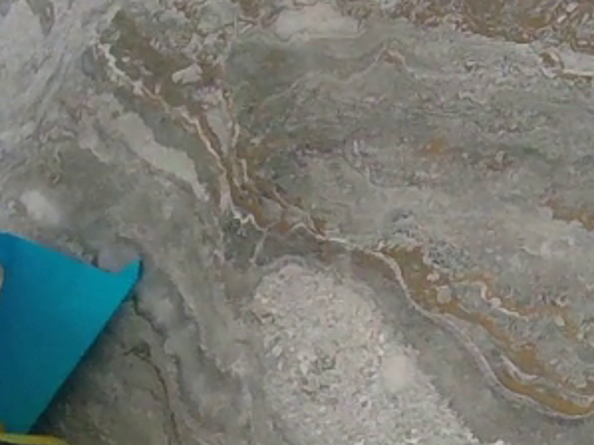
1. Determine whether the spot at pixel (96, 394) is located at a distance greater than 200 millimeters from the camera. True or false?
true
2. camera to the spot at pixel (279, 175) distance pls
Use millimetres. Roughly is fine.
289 millimeters
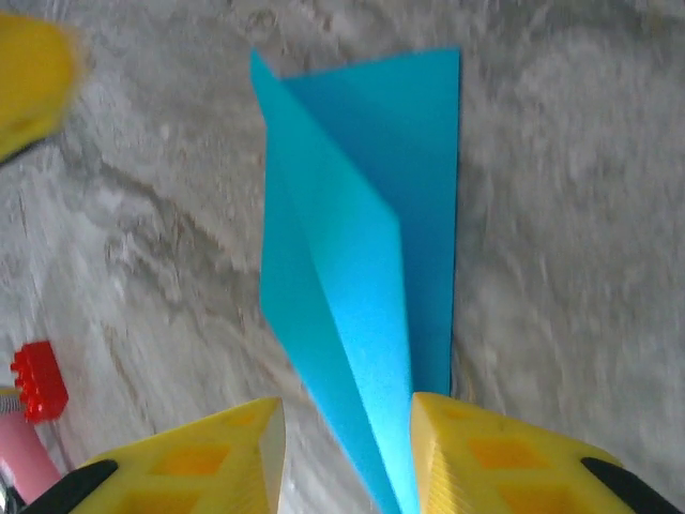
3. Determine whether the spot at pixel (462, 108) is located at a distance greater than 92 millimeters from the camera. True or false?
true
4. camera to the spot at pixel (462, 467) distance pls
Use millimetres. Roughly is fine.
61 millimeters
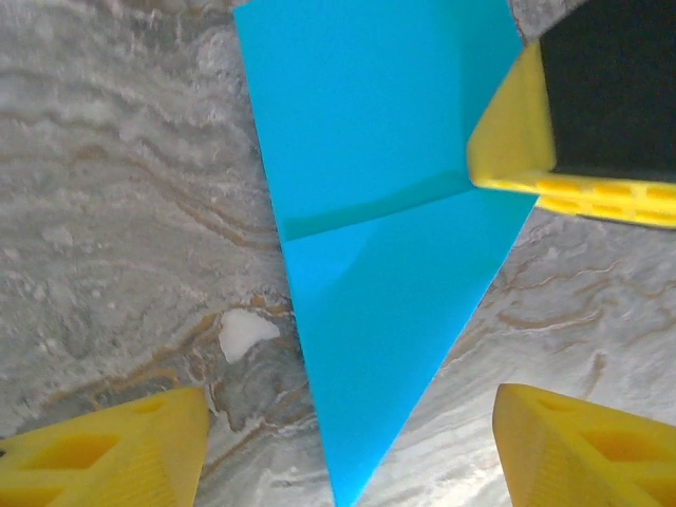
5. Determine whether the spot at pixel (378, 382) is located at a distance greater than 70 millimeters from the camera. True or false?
true
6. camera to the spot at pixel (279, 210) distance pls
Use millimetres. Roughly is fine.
152 millimeters
